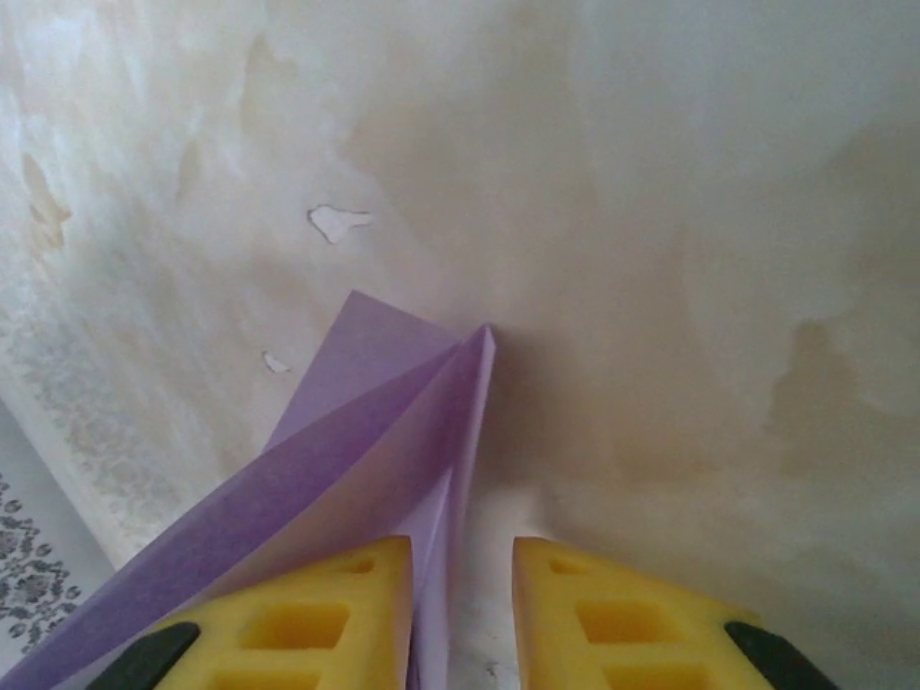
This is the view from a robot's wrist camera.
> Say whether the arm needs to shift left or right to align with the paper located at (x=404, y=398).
left
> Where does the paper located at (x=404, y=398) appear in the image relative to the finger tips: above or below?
above
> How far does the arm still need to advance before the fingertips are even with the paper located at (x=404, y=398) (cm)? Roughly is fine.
approx. 2 centimeters
